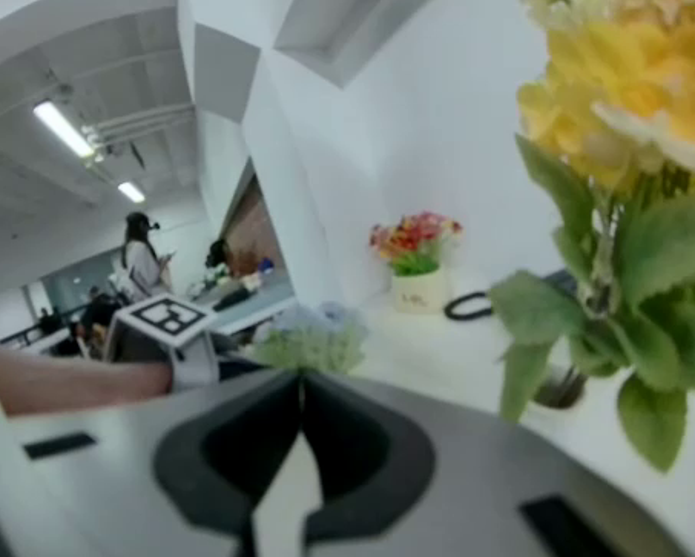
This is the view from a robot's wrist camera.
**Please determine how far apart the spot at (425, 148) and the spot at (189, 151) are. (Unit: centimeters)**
455.0 centimeters or so.

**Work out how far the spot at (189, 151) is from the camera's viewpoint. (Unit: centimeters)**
Roughly 317.8 centimeters.

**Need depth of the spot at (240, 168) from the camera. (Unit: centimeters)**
119.3 centimeters, roughly.

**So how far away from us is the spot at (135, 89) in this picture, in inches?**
Depth: 58.3 inches.

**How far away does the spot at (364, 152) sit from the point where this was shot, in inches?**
Looks like 22.5 inches.

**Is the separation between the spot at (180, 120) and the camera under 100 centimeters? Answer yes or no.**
No.

